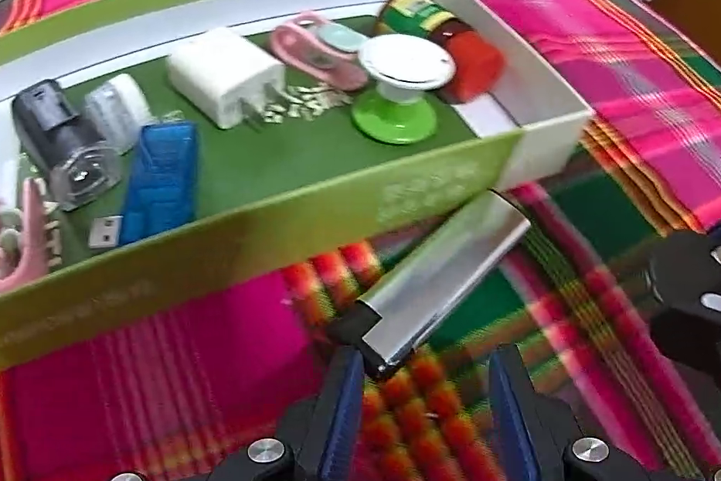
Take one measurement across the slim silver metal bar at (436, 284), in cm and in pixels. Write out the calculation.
Actual size ~ 2.1 cm
Opposite edges: (408, 256), (458, 306)
Size in pixels = sqrt((458 - 408)**2 + (306 - 256)**2) = 71 px
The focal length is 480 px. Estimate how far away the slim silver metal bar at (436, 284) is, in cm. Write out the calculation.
Distance = focal length * actual size / size in pixels = 480 * 2.1 / 71 = 14.2 cm
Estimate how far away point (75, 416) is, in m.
0.101
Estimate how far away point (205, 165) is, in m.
0.159
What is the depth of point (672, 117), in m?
0.241
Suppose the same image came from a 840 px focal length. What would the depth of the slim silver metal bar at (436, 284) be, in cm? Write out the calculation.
Distance = focal length * actual size / size in pixels = 840 * 2.1 / 71 = 24.8 cm
